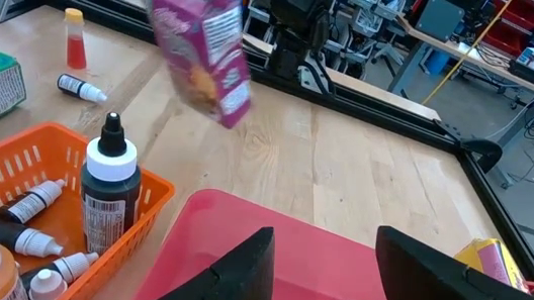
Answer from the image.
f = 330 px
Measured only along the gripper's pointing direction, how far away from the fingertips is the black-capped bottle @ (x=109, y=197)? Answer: 8.9 cm
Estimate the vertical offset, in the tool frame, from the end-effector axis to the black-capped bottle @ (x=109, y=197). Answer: down 2.3 cm
